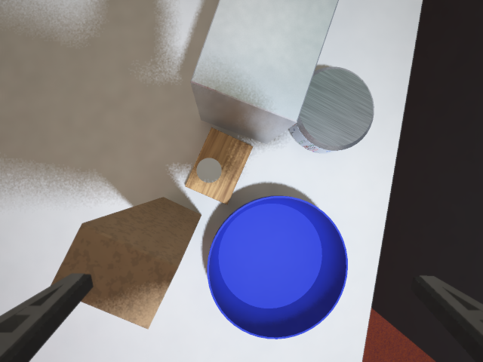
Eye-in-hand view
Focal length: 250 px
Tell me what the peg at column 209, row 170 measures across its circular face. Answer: Roughly 2.2 centimeters
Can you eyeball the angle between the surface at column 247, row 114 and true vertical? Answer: Roughly 0 degrees
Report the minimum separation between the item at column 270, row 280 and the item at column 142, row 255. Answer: Roughly 2.0 centimeters
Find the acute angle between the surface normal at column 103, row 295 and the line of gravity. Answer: Roughly 0 degrees
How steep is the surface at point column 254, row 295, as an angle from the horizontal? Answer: Roughly 0 degrees
